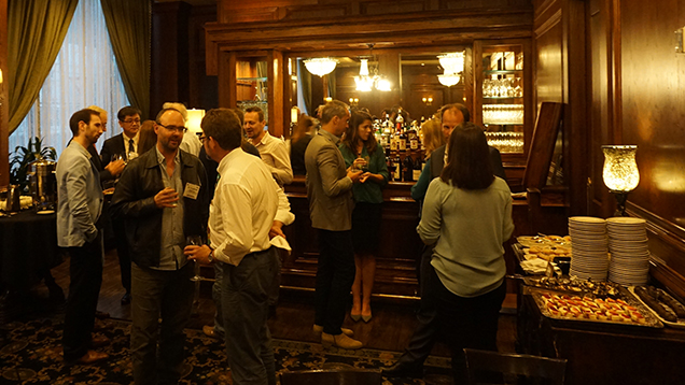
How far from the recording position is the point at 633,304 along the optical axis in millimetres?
2123

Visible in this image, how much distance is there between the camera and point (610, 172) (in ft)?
8.09

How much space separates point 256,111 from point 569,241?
2466 mm

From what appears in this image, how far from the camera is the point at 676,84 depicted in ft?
7.34

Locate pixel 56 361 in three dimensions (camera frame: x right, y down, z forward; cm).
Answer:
(-192, 114, 351)

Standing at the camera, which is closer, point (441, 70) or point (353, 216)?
point (353, 216)

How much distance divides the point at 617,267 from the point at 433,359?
5.04ft

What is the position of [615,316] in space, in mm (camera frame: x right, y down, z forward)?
(1037, 473, 1988)

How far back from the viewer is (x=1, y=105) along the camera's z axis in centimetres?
553

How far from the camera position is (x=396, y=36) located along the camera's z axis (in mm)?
5789

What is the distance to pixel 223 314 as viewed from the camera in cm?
252

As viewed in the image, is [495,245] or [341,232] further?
[341,232]

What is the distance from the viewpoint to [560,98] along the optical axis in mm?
4359

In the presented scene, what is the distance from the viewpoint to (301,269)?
192 inches

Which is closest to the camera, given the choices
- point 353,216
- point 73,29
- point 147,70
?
point 353,216

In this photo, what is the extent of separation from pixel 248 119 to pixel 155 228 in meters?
1.58

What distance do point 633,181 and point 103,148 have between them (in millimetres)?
4430

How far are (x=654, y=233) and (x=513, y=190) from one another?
2.98 metres

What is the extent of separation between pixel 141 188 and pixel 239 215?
79 cm

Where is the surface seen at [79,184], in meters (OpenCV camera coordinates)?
(-1.66, -0.05, 3.30)

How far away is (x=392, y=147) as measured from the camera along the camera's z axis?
5.34 meters

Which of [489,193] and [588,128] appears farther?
[588,128]

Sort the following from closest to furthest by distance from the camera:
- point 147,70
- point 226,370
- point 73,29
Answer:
point 226,370, point 73,29, point 147,70
